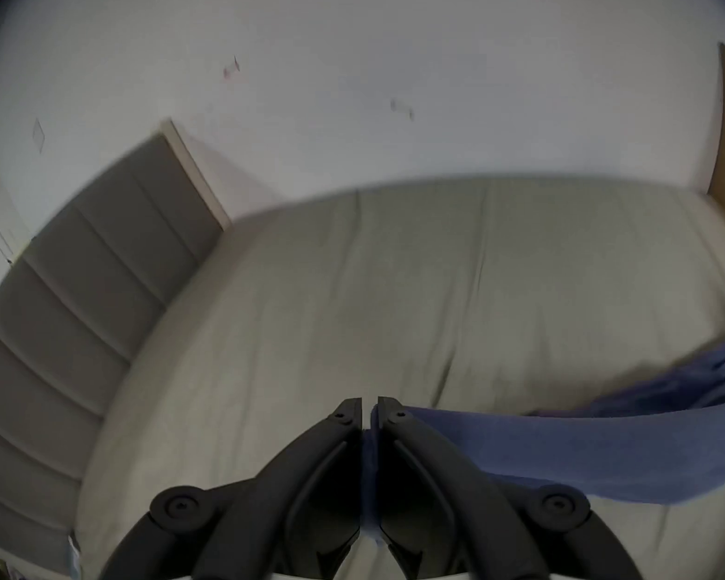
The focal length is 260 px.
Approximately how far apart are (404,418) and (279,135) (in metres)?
0.645

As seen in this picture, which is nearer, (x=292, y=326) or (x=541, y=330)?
(x=541, y=330)

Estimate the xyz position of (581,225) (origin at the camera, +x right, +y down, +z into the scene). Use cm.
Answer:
(33.9, -10.2, 30.8)

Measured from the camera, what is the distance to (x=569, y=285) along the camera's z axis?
9.92 inches

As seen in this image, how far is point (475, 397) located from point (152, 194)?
2.471ft

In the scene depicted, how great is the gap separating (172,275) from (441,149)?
2.286 ft

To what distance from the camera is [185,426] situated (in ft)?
0.880

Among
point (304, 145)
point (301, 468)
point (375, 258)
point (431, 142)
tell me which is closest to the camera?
point (301, 468)

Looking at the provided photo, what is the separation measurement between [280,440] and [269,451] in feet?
0.060

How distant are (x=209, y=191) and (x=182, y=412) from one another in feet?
2.099

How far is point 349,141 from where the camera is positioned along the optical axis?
52.7cm

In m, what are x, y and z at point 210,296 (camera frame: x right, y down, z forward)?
(-0.292, 0.011, 0.454)

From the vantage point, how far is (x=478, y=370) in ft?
0.745

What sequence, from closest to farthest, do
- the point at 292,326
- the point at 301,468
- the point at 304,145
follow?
the point at 301,468, the point at 292,326, the point at 304,145

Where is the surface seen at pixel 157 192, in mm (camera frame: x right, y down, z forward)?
(-511, -243, 499)

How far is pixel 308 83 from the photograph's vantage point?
43.6cm

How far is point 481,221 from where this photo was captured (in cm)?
37.5

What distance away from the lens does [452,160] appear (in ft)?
1.662

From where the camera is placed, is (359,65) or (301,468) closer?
(301,468)

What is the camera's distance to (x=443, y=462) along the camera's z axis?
6.3 cm

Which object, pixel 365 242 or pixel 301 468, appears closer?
pixel 301 468

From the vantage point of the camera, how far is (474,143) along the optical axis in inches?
18.29

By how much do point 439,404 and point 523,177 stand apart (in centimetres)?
47.1
